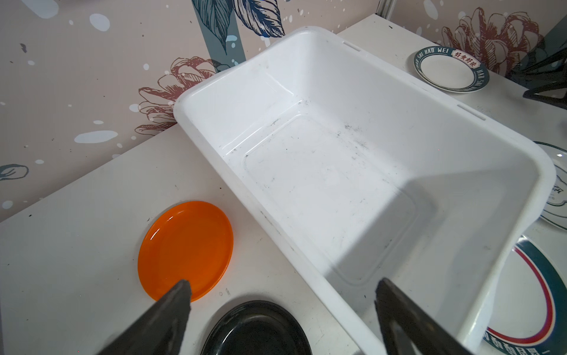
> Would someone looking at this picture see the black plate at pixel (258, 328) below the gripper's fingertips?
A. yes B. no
A. yes
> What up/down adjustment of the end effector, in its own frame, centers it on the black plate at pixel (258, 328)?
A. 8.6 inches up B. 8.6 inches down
B. 8.6 inches down
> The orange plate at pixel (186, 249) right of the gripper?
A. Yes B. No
B. No
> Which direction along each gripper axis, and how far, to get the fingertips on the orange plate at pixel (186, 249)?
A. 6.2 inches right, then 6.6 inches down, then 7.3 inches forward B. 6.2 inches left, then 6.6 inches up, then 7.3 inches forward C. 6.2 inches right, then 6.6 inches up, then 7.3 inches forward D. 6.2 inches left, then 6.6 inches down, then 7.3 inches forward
D. 6.2 inches left, then 6.6 inches down, then 7.3 inches forward
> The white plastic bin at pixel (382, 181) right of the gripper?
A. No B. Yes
B. Yes
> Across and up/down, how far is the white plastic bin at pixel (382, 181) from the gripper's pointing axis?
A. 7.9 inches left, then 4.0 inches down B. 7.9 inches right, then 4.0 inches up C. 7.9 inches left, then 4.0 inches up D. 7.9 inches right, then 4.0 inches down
D. 7.9 inches right, then 4.0 inches down
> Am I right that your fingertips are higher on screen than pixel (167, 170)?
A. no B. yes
A. no
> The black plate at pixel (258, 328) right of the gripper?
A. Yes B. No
B. No
